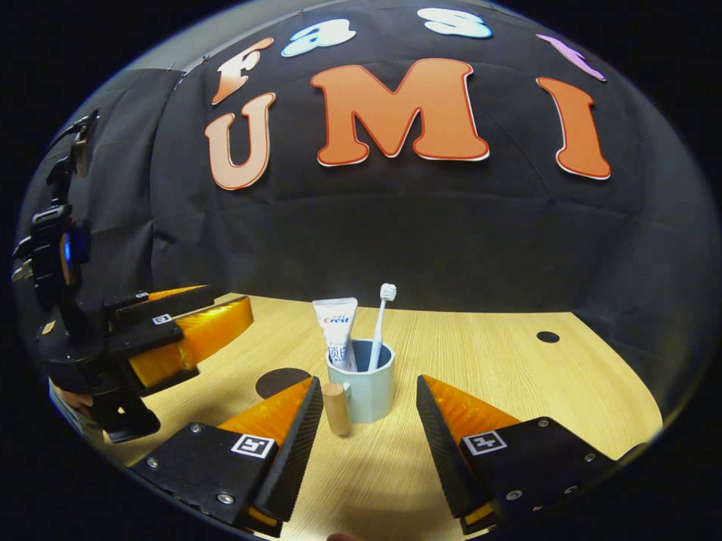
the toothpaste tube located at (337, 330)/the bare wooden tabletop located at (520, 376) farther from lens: the bare wooden tabletop
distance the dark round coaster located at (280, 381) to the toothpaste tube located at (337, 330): 6.9 in
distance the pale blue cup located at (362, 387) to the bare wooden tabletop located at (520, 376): 10.1 in
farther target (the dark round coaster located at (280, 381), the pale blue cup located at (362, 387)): the dark round coaster
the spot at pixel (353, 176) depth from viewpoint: 18.8 in
